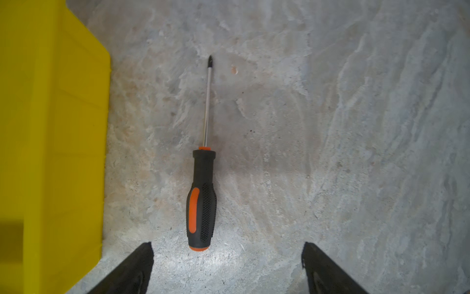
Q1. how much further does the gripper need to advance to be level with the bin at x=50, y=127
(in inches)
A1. 1.7

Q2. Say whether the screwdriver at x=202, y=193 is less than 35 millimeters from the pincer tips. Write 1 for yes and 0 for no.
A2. 0

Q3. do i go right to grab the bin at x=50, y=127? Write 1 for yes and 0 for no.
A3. 0

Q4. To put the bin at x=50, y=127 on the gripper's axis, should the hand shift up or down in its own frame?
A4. up

